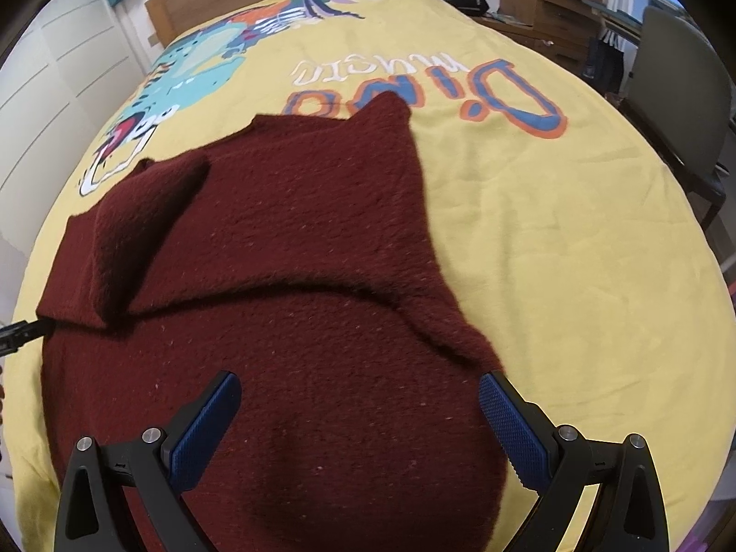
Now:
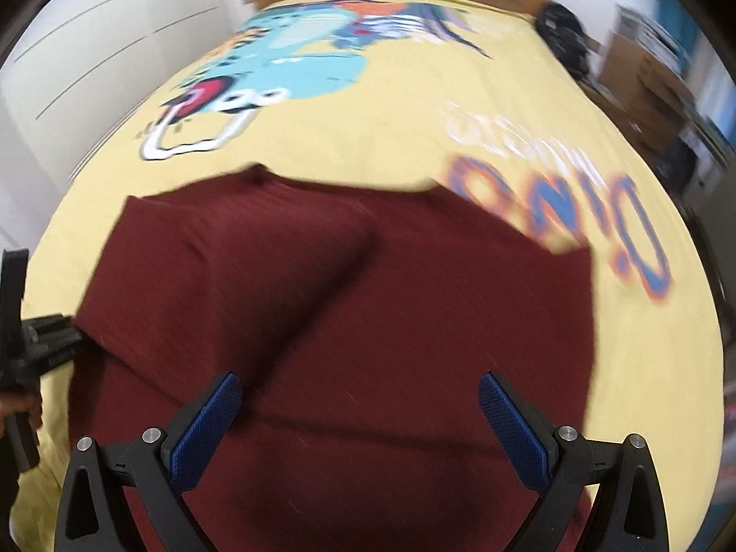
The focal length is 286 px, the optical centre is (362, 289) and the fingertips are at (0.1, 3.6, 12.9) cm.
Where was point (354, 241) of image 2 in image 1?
[186, 170]
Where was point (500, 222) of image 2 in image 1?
[317, 119]
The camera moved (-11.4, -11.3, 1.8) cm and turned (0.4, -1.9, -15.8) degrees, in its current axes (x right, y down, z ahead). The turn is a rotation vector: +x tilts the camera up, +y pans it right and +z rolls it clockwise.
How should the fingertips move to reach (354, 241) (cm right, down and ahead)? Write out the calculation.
Same point in image 1: (186, 170)
Lens distortion: too large to triangulate
Depth by eye ~ 19.8 cm
Right of the camera = (x - centre x) * depth / focal length = (354 - 362) * 19.8 / 286 = -0.6 cm
Down from the camera = (y - centre y) * depth / focal length = (241 - 289) * 19.8 / 286 = -3.3 cm
From the fingertips = (right, down, depth) - fingertips = (-0.6, -3.3, 19.8) - (0.1, 3.6, 12.9) = (-0.7, -6.9, 6.9) cm
Is that point where the fingertips would close? no
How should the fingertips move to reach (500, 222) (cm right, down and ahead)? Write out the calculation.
Same point in image 1: (317, 119)
Lens distortion: too large to triangulate
Depth by eye ~ 22.4 cm
Right of the camera ~ 12.0 cm
Down from the camera ~ -5.9 cm
From the fingertips = (right, down, depth) - fingertips = (12.0, -5.9, 22.4) - (0.1, 3.6, 12.9) = (11.9, -9.5, 9.5) cm
Is that point where the fingertips would close? no
